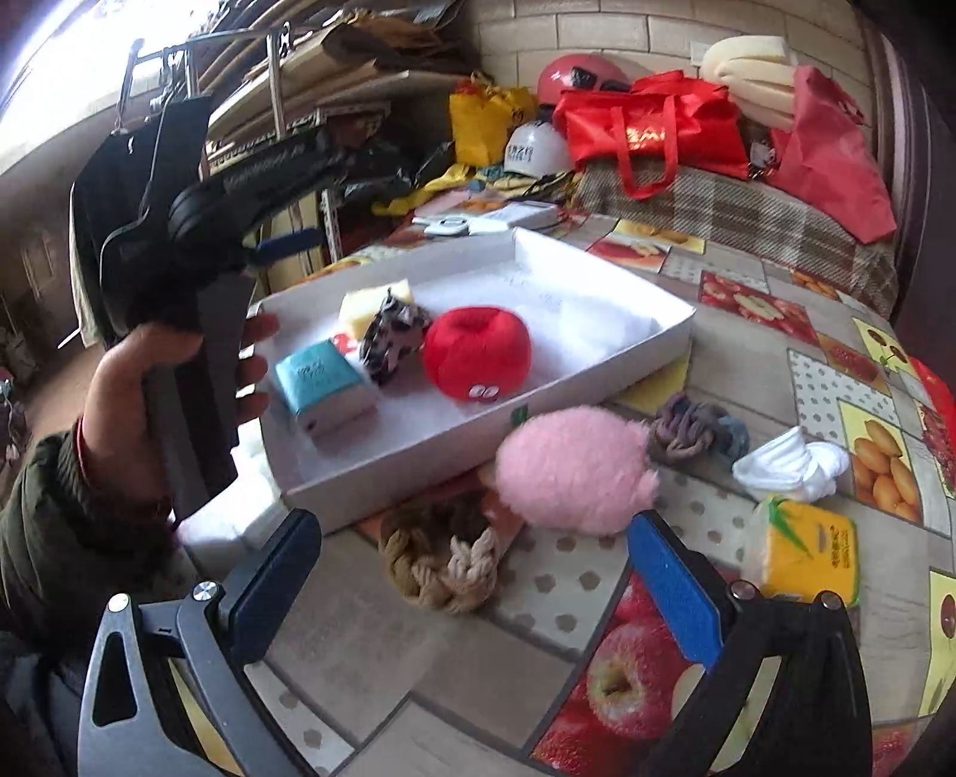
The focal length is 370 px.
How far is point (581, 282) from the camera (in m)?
0.33
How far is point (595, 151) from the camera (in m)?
0.57
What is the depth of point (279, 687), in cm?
11.0
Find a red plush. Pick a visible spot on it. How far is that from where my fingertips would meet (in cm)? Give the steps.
Where the fingertips would meet: at (477, 506), depth ≈ 12.9 cm
Red plush: at (476, 354), depth ≈ 19.9 cm
Ahead = object depth - fingertip depth = 19.9 - 12.9 = 7.0 cm
Right of the fingertips ≈ 0.0 cm
Down from the fingertips ≈ -6.4 cm
Total distance = sqrt(ahead^2 + right^2 + down^2) = sqrt(7.0^2 + 0.0^2 + (-6.4)^2) = 9.5 cm
